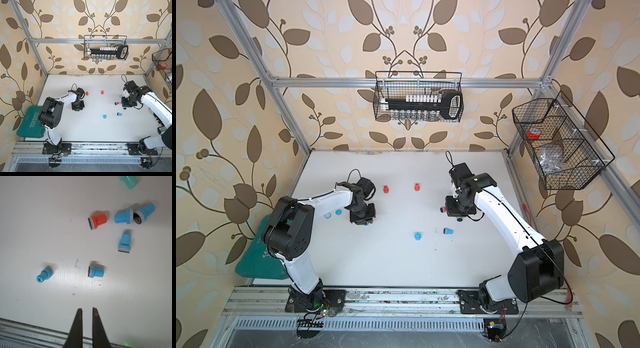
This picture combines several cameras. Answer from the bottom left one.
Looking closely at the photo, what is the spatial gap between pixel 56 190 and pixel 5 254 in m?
0.209

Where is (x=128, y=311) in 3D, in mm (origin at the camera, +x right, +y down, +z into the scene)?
(115, 122, 257)

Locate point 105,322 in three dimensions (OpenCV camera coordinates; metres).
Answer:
(0.056, 0.162, 0.277)

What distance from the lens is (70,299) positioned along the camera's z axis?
0.900ft

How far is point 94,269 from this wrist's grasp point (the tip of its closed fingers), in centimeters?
13.6

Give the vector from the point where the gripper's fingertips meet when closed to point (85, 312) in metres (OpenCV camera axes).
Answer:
(-0.003, 0.084, 0.182)

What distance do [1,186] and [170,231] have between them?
39.1 cm

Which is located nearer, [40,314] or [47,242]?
[47,242]

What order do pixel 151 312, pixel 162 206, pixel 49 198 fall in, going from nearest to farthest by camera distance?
pixel 162 206
pixel 49 198
pixel 151 312

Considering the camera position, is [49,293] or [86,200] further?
[49,293]

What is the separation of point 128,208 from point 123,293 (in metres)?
0.185

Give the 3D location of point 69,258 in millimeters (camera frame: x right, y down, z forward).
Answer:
(-41, -9, 245)

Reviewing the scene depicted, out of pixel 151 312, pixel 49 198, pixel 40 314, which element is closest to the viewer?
pixel 49 198

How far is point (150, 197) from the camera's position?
7.40 inches

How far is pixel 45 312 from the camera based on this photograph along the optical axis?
29.9cm

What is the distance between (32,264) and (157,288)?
32.4cm

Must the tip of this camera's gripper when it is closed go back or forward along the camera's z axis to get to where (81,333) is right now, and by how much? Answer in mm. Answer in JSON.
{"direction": "back", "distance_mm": 25}

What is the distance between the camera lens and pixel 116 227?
8.28 inches

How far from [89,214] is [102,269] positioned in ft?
0.401

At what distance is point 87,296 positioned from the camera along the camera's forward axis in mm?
265

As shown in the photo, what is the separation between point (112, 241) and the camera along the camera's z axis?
8.62 inches

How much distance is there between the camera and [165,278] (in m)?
0.223

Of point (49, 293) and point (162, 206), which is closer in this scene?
point (162, 206)

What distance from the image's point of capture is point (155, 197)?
18.7cm

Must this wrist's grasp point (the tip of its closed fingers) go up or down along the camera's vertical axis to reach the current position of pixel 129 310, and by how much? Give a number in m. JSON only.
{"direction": "down", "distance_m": 0.072}

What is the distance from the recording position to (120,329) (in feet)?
0.904

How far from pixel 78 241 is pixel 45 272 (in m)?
0.112
